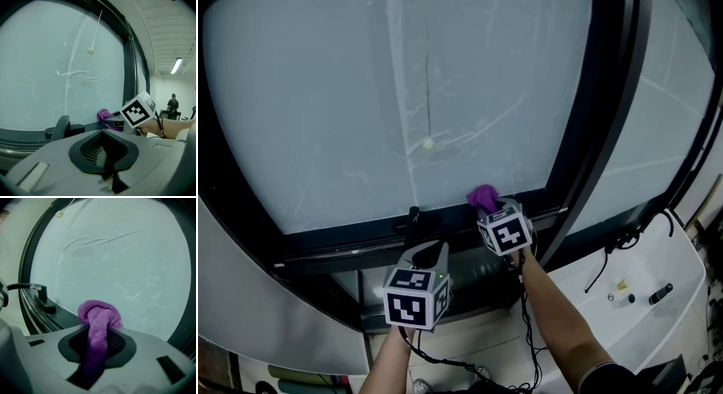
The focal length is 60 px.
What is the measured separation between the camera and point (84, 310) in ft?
0.36

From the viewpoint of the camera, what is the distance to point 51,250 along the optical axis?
150 mm

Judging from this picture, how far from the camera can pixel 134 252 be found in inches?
3.33

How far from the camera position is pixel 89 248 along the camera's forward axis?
0.11 metres

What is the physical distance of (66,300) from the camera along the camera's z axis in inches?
5.93

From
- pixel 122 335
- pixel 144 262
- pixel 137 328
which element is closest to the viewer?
pixel 122 335

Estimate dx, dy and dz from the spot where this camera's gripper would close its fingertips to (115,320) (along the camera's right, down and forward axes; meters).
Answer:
(0.043, -0.003, 0.002)

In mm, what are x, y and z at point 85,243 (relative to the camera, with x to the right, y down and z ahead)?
(-29, -130, 110)

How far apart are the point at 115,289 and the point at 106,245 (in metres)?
0.10

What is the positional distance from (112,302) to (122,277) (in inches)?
2.04

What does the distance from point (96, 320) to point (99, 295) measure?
48 millimetres

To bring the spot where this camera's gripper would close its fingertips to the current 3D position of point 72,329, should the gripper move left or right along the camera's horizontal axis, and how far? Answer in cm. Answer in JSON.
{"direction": "left", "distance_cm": 2.8}

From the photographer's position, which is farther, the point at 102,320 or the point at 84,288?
the point at 84,288

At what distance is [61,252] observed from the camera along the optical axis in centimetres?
13.6

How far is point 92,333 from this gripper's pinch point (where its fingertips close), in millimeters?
27

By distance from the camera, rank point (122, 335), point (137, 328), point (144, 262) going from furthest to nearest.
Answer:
point (137, 328) > point (144, 262) > point (122, 335)

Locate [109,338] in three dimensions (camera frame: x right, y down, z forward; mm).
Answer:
(18, 68, 79)

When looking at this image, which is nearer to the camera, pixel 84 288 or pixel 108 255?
pixel 108 255

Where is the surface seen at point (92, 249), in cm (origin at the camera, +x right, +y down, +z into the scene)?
(-1.2, -10.5, 10.8)

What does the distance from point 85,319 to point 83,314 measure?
1.2 centimetres

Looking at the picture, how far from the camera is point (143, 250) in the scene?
0.255ft

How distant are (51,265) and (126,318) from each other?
27.3 cm

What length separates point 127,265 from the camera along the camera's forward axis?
0.307 feet

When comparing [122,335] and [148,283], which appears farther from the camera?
[148,283]

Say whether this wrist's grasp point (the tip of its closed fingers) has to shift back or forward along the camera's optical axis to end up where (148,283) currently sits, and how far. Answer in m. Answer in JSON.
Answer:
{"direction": "back", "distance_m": 0.021}

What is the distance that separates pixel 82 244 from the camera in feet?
0.37
